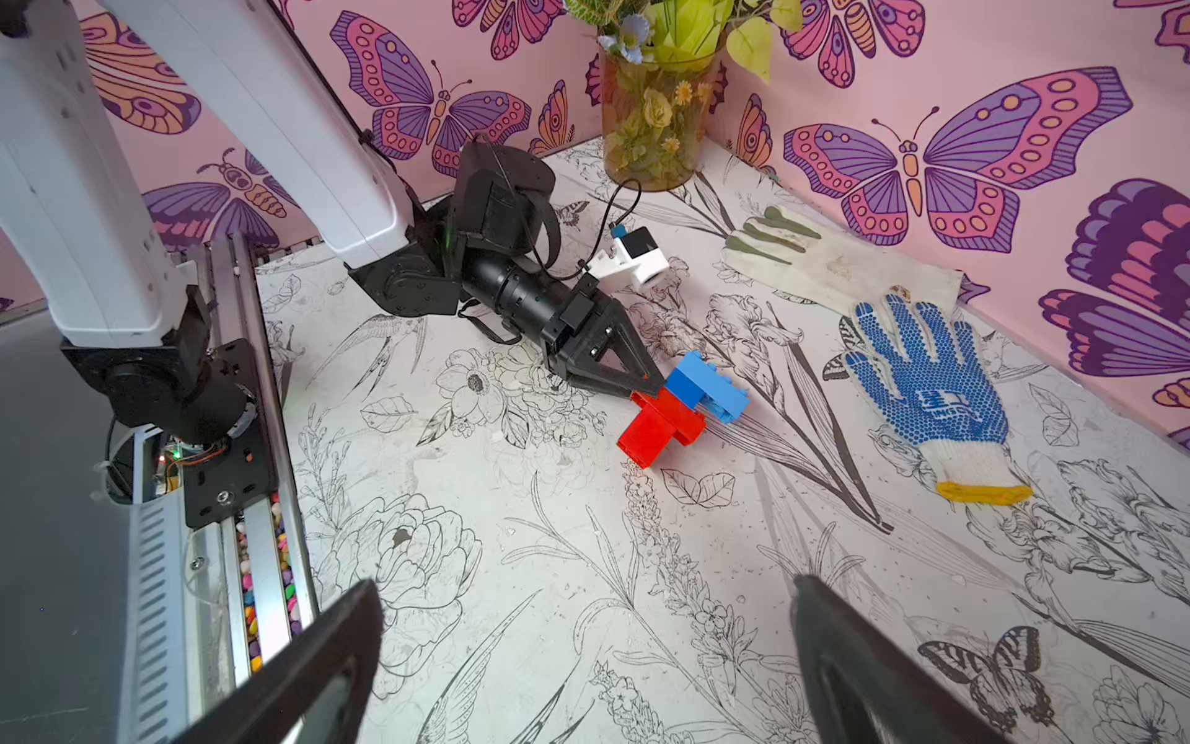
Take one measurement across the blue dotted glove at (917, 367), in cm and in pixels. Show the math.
Actual size: about 21.6 cm
Edge pixels: (890, 294), (968, 501)
Size in pixels = sqrt((968 - 890)^2 + (501 - 294)^2) = 221 px
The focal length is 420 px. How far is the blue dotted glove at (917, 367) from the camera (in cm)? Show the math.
Depth = focal length * actual size / size in pixels = 420 * 21.6 / 221 = 41.0 cm
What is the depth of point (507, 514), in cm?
36.9
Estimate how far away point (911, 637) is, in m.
0.312
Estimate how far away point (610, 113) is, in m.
0.589
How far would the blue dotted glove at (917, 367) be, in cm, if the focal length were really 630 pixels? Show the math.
Depth = focal length * actual size / size in pixels = 630 * 21.6 / 221 = 61.6 cm
